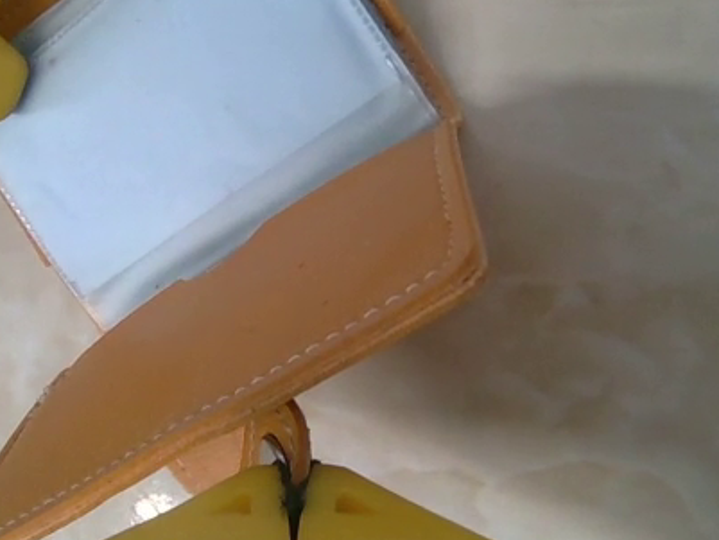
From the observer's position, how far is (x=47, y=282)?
0.187 metres

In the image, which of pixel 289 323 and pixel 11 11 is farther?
pixel 11 11

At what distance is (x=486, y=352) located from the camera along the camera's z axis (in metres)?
0.144

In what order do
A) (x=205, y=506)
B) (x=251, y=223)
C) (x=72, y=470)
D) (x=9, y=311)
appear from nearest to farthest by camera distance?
(x=205, y=506) → (x=72, y=470) → (x=251, y=223) → (x=9, y=311)

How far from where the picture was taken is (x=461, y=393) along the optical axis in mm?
145

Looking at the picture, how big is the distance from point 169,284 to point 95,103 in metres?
0.044

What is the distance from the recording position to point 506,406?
14.2 centimetres

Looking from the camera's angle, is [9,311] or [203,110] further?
[9,311]

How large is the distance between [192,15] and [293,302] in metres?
0.077

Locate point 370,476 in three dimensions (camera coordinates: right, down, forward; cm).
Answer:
(0.2, 4.3, 15.1)

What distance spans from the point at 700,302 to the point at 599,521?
0.143ft

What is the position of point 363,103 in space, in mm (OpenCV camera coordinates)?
(1, -34, 143)

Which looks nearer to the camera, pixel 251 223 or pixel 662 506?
pixel 662 506

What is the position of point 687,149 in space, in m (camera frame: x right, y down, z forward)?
(0.060, -0.022, 0.134)

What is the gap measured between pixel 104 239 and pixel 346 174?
61mm

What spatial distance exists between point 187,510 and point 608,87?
0.110 meters

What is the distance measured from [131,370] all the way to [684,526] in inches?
3.98

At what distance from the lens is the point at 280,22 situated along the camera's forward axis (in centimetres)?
14.1

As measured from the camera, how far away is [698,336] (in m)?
0.131

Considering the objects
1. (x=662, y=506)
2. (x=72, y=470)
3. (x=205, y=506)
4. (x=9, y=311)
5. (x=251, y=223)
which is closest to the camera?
(x=205, y=506)

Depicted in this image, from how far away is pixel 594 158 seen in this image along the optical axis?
14.0 cm

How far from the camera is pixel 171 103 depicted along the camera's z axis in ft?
0.491

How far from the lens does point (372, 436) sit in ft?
0.497
